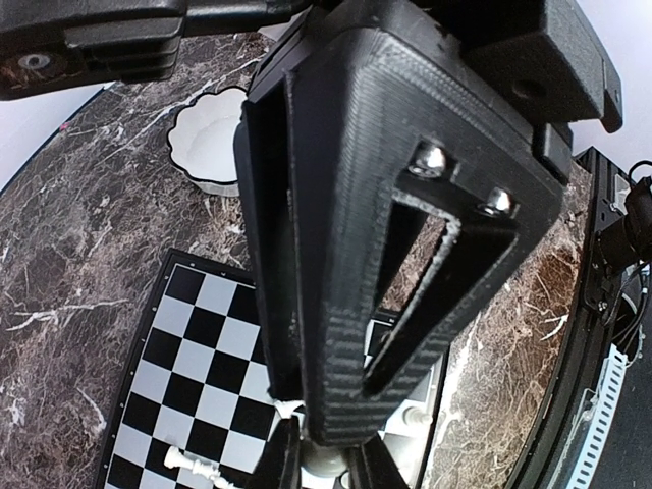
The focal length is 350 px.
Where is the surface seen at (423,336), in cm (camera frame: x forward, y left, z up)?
(7.0, -2.2, -1.9)

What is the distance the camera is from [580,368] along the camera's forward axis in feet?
1.027

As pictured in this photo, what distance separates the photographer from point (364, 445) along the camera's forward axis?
0.238ft

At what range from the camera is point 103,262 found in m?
0.324

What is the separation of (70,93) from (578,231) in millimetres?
761

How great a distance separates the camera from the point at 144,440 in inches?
9.67

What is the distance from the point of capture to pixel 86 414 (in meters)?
0.260

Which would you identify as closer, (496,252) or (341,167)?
(341,167)

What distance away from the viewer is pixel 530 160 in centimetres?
6.0

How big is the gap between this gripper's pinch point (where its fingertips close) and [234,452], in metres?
0.210

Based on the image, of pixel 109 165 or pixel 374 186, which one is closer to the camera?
pixel 374 186

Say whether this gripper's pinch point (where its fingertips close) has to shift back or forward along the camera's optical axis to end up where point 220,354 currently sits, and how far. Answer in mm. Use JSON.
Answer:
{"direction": "forward", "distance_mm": 192}

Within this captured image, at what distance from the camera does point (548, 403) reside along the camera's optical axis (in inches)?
11.66

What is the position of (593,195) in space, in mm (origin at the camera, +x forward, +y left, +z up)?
(422, -428, 79)

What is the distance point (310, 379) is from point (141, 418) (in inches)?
10.77

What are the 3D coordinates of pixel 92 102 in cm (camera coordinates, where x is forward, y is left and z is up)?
(41.4, 33.4, 21.2)

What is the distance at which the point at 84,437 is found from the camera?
250 mm

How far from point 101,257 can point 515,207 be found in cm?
37.8

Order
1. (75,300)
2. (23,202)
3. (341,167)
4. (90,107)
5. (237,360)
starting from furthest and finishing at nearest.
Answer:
1. (90,107)
2. (23,202)
3. (75,300)
4. (237,360)
5. (341,167)

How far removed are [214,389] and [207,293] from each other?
0.086m

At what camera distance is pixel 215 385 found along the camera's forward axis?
0.894ft

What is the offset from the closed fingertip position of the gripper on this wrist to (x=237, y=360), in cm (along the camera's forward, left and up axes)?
(19.1, 7.0, -4.4)

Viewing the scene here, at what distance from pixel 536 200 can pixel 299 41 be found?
0.062 meters

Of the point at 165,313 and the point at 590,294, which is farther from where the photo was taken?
the point at 590,294

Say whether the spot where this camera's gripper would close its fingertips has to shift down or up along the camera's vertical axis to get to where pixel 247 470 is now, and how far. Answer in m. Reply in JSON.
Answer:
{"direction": "down", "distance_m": 0.132}

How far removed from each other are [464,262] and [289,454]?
0.193 feet

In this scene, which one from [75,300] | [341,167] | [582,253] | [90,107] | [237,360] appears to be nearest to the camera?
[341,167]
